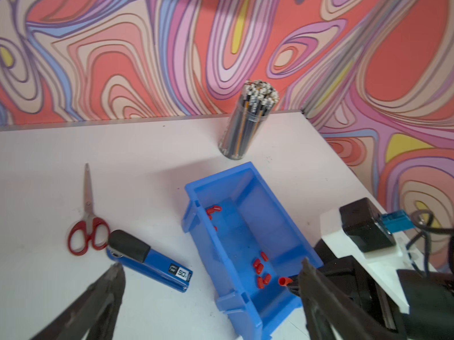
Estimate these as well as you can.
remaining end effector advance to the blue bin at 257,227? 0.248 metres
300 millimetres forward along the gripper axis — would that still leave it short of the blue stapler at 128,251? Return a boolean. False
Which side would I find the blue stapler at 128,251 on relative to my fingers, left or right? Left
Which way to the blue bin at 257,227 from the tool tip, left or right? Right
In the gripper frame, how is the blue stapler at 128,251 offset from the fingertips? 0.121 metres to the left; 0.150 metres down; 0.141 metres forward
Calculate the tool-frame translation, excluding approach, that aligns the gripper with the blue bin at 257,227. 0.102 metres to the right; 0.208 metres down
